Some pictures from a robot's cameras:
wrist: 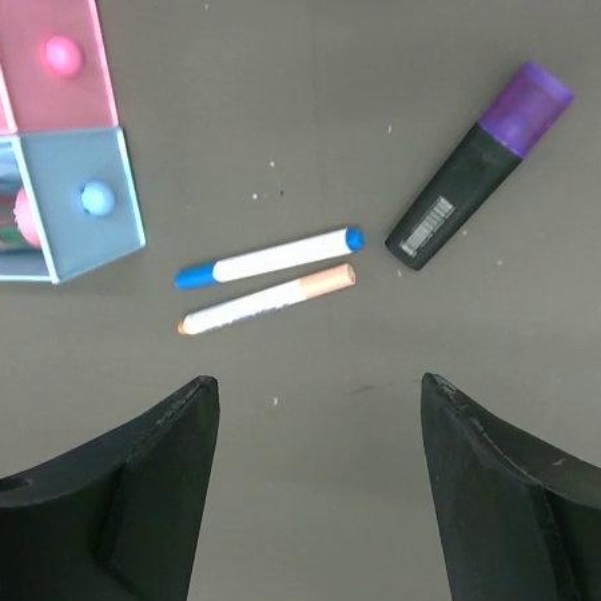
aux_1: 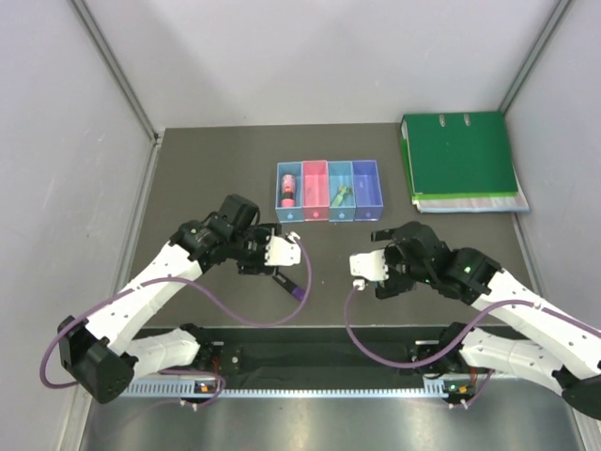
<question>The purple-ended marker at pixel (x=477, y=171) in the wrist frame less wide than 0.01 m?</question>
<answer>No.</answer>
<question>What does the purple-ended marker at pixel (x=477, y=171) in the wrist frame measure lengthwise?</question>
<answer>0.105 m.</answer>
